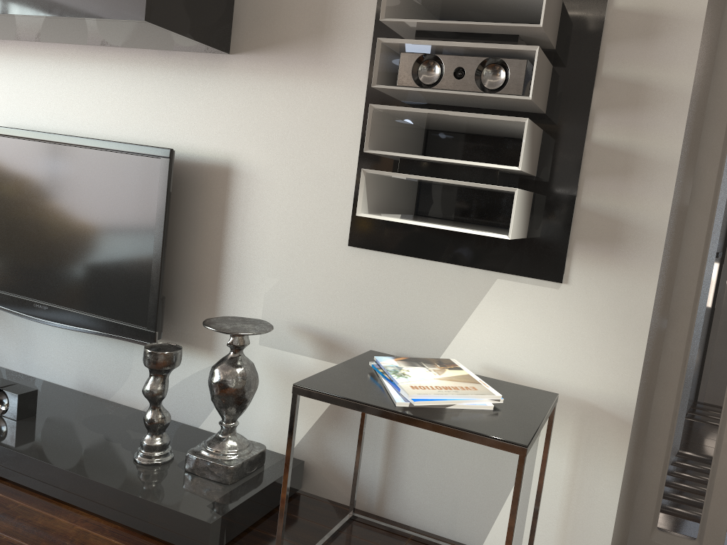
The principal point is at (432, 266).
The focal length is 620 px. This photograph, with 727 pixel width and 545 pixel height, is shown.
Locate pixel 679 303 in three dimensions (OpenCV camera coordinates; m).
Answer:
(0.78, 0.12, 1.98)

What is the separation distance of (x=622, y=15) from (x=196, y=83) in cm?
145

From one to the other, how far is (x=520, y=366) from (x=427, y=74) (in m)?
0.89

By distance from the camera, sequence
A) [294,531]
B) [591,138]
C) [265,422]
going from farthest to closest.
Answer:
[265,422] → [294,531] → [591,138]

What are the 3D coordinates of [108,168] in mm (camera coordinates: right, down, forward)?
(-1140, -344, 2198)

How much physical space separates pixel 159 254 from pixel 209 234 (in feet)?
0.60

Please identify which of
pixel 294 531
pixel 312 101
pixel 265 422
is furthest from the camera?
pixel 265 422

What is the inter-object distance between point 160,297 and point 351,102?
943 mm

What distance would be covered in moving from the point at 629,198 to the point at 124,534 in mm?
1720

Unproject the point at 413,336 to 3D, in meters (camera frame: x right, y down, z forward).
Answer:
(-0.06, 0.22, 1.99)

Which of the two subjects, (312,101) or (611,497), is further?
(312,101)

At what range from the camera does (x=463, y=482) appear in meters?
1.96

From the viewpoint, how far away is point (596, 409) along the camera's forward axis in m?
1.81

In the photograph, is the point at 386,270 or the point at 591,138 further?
the point at 386,270

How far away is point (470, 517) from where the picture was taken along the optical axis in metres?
1.96

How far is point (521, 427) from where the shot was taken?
4.83 feet

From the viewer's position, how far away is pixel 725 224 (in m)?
1.93

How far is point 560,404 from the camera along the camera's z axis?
6.05 feet

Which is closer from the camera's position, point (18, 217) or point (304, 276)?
point (304, 276)

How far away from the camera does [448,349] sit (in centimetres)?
195

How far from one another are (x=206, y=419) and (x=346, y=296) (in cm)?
75

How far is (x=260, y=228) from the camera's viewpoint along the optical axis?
2.16 metres

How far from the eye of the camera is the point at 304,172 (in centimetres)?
209
